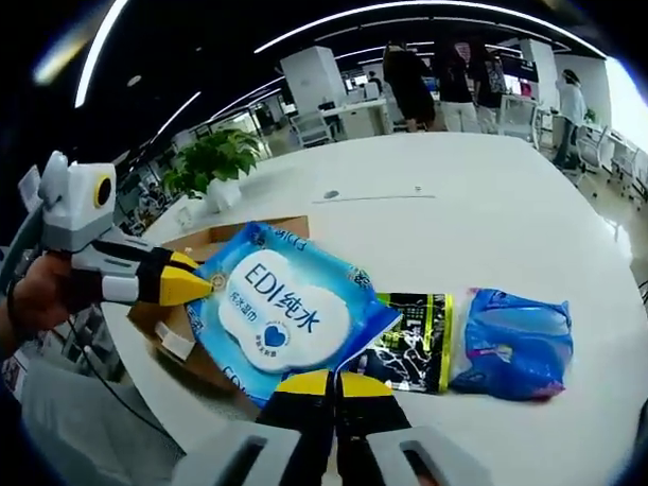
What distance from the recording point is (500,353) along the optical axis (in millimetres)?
127

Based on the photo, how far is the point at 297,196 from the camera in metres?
0.627

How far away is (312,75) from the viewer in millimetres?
4368

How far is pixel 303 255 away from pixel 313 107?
19.170 feet

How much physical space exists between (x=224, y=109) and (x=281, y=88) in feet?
5.580

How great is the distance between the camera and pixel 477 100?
1.621 meters

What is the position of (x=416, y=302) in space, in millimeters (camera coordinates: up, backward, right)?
(-71, -248, 112)

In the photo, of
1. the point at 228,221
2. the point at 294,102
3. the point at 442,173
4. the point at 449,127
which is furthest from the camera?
the point at 294,102

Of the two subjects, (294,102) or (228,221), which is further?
(294,102)

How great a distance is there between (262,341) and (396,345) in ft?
0.496

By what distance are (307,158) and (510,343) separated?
3.222ft

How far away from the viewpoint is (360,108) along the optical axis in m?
2.689

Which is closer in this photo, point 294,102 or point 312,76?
point 312,76

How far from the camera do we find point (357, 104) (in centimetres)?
301.5

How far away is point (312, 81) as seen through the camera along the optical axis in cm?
446.0

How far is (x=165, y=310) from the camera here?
38.8cm

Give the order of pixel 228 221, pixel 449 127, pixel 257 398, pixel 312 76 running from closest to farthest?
pixel 257 398 → pixel 228 221 → pixel 449 127 → pixel 312 76

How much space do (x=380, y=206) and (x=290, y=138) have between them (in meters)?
4.549

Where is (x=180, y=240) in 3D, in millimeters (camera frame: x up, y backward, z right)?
(14, -452, -337)

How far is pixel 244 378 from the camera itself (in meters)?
0.120

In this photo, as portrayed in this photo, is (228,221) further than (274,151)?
No

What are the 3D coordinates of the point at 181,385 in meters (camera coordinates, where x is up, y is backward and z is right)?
(-0.217, -0.248, -0.230)

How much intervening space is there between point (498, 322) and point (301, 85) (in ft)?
19.833
